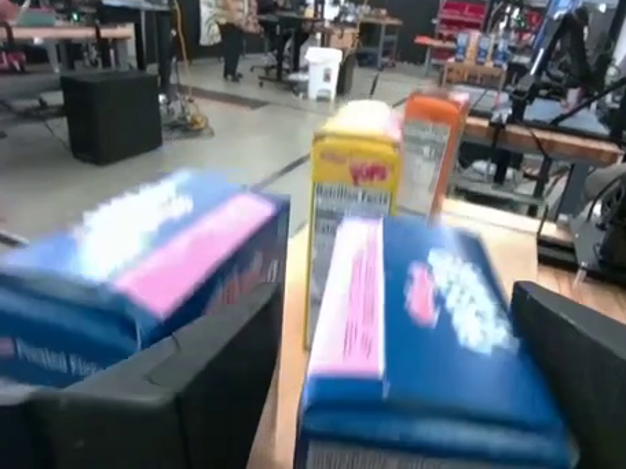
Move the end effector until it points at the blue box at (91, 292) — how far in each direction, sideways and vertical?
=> That's 5.9cm to the left and 1.6cm up.
